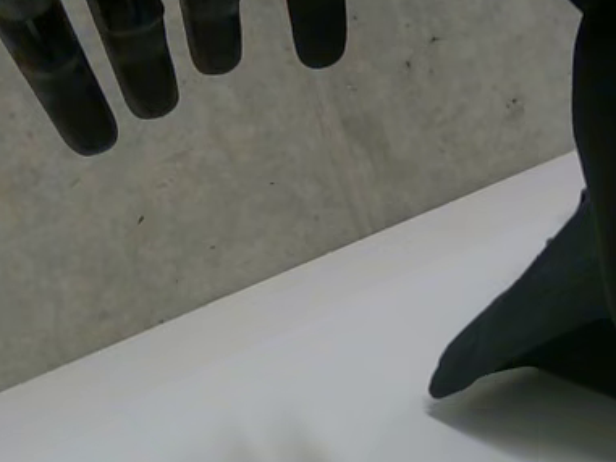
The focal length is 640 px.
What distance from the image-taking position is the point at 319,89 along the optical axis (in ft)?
2.117

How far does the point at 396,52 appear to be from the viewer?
0.666m

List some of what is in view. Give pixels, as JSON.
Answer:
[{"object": "shorts", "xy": [526, 328]}]

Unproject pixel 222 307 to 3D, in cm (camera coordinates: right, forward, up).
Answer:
(-8.1, 60.2, -7.3)

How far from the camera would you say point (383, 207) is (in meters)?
0.679

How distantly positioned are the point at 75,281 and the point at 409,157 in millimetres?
359

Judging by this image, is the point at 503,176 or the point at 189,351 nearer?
the point at 189,351

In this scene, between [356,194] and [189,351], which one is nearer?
[189,351]

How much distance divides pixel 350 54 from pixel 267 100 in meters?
0.098

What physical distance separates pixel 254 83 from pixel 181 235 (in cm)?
16.2

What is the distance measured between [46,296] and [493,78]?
1.680 ft

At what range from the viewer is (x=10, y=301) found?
1.894 feet

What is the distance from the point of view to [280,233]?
25.47 inches

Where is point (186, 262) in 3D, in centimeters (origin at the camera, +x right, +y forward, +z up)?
(-11.7, 62.1, -3.1)

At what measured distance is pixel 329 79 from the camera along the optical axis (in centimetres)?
64.7

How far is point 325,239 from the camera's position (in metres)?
0.663

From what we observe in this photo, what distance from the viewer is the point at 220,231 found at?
2.062ft
